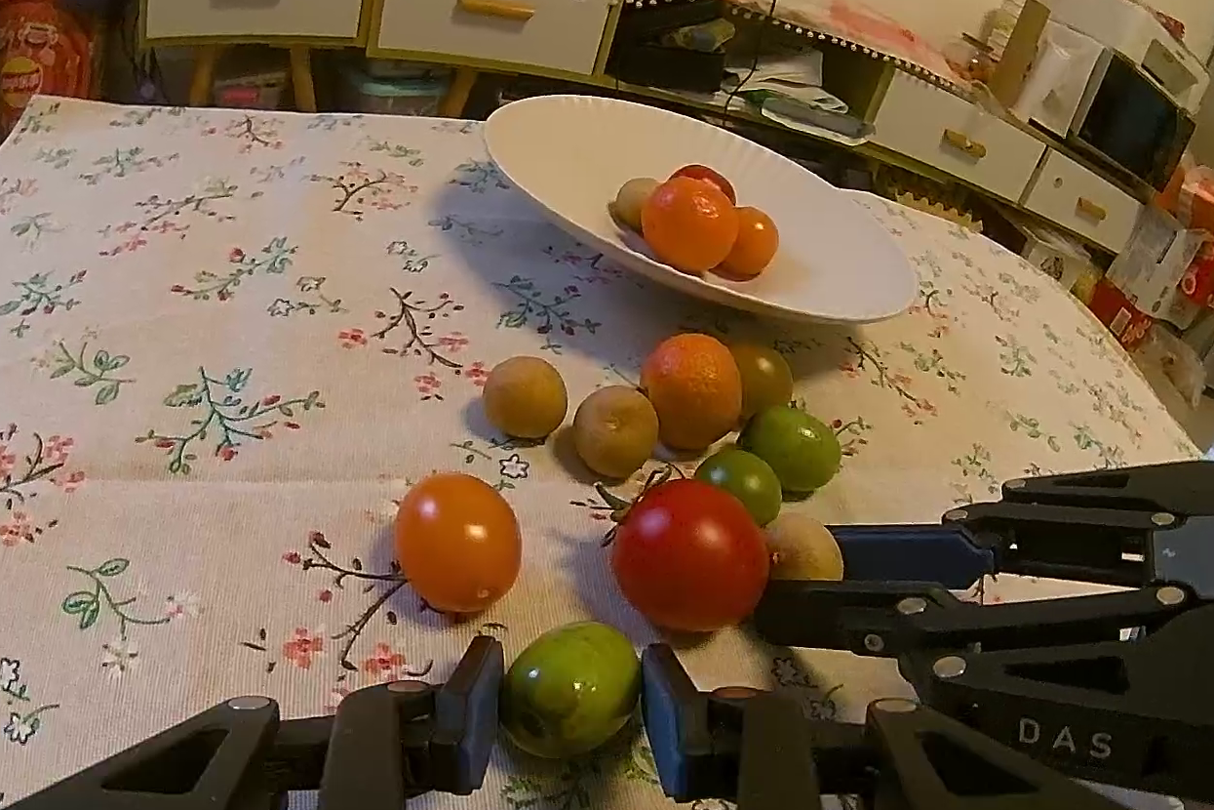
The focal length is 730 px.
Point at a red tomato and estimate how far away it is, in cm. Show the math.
Pixel: (691, 561)
Opposite edges: (645, 494), (733, 623)
Apparent span = sqrt((733 - 645)^2 + (623 - 494)^2) = 156 px
Actual span ≈ 3.9 cm
Distance = focal length * actual span / apparent span = 730 * 3.9 / 156 = 18.2 cm
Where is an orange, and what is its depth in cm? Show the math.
Pixel: (691, 384)
Opposite edges: (653, 406), (738, 373)
Apparent span = sqrt((738 - 653)^2 + (406 - 373)^2) = 91 px
Actual span ≈ 2.9 cm
Distance = focal length * actual span / apparent span = 730 * 2.9 / 91 = 23.3 cm
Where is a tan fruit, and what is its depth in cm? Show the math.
Pixel: (524, 393)
Opposite edges: (483, 398), (567, 398)
Apparent span = 567 - 483 = 84 px
Actual span ≈ 2.5 cm
Distance = focal length * actual span / apparent span = 730 * 2.5 / 84 = 21.7 cm
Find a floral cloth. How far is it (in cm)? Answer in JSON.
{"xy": [123, 425], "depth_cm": 18.5}
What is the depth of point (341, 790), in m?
0.07
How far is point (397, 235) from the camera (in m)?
0.28
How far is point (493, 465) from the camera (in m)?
0.21
